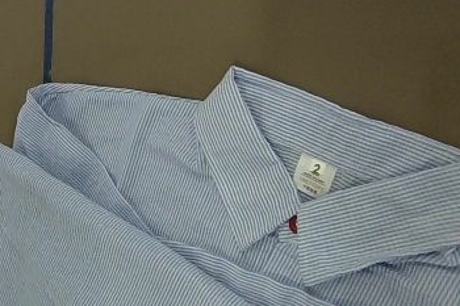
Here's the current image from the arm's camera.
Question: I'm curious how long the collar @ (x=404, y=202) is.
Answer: approximately 17.1 centimetres

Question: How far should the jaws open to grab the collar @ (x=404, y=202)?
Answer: approximately 10.4 centimetres

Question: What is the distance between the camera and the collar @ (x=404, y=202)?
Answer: approximately 35.7 centimetres

